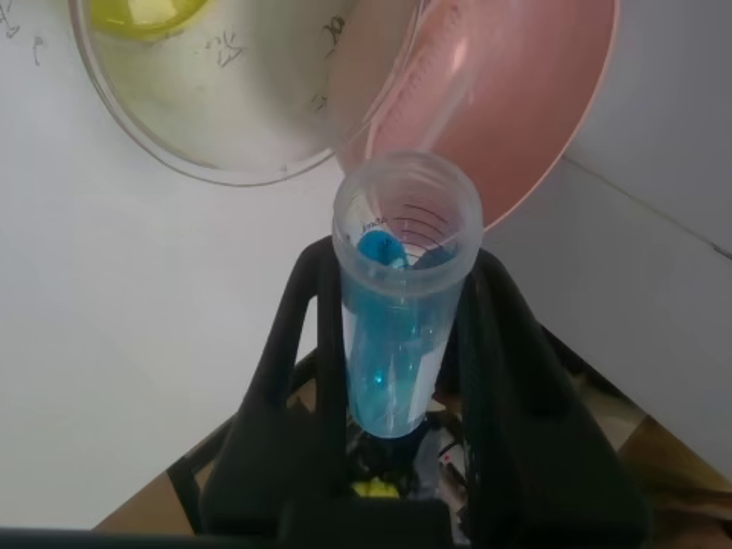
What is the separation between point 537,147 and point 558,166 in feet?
0.616

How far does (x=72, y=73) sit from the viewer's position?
0.178 metres

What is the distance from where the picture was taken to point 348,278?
0.360 ft

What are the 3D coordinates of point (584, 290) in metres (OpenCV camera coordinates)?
(0.250, 0.018, 0.569)

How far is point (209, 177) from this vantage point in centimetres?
24.0

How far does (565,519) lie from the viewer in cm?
6.3

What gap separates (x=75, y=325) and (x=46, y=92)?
0.388 feet

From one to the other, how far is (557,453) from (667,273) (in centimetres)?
42.1

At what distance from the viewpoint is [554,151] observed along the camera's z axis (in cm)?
28.0

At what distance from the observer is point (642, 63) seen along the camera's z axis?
30.8 cm

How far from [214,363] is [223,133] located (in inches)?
6.48

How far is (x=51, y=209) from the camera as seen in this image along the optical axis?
20.3 centimetres

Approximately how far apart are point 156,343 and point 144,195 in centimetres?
10.1

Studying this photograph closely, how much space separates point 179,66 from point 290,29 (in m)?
0.052

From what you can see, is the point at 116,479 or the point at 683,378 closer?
the point at 116,479

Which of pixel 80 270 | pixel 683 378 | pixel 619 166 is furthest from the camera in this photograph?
pixel 683 378

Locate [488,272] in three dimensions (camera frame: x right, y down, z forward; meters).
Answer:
(0.027, 0.000, 0.109)

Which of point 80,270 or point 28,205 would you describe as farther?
point 80,270

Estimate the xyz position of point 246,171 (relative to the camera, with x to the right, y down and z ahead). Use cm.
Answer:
(-6.1, -5.2, 25.0)

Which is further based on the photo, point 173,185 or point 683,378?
point 683,378

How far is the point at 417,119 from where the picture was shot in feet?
0.918

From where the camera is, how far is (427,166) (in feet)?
0.371

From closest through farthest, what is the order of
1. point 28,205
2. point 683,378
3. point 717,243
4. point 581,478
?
1. point 581,478
2. point 28,205
3. point 717,243
4. point 683,378
